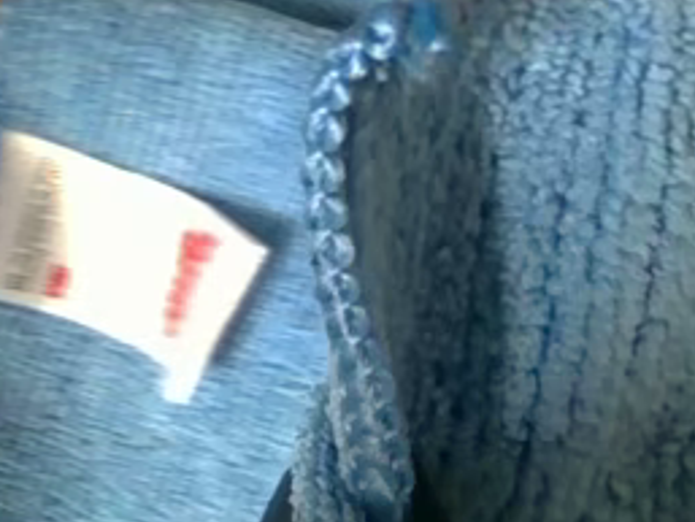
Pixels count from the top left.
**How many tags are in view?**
Just one

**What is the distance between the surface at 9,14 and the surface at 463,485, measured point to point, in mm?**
91 mm

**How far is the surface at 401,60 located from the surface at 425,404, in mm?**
44 mm

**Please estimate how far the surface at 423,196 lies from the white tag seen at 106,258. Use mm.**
44 mm

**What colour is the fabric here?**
Blue

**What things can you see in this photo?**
There is blue fabric with a smooth side and a ribbed, fuzzy side, a stitched edge, and a white tag with red print.

